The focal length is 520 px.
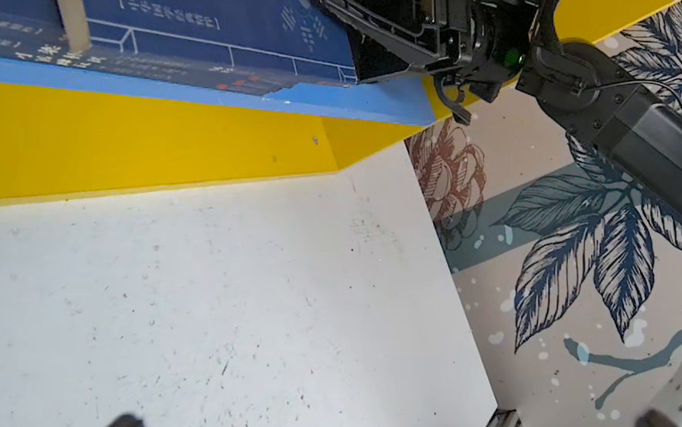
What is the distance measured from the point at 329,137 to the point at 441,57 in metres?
0.32

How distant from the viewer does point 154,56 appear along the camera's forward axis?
19.9 cm

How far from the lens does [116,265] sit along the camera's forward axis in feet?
1.18

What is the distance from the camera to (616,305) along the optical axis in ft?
2.51

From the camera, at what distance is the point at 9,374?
294mm

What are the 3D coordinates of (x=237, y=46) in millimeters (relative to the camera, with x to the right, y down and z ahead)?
(-46, -72, 236)

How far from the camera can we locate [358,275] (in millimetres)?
600

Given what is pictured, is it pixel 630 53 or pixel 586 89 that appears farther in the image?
pixel 630 53

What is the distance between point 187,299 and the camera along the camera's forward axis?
0.40 m

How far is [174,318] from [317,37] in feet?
0.69

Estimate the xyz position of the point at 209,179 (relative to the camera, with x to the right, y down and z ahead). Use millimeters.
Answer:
(-105, -29, 437)

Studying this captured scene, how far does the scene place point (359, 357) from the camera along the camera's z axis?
0.55 m

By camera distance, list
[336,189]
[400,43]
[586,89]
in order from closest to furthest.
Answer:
[400,43]
[586,89]
[336,189]

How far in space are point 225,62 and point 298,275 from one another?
11.94 inches

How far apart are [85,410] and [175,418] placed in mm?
60

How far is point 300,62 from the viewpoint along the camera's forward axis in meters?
0.28

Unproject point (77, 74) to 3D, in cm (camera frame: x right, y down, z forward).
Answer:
(-9.8, -5.0, 20.2)

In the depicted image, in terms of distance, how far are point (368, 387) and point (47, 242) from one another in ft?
1.08

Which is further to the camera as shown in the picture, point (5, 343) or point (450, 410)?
point (450, 410)

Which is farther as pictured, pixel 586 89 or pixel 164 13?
pixel 586 89

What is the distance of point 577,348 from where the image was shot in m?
0.80

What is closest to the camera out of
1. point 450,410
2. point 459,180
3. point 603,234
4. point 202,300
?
point 202,300

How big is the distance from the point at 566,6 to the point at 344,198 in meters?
0.32
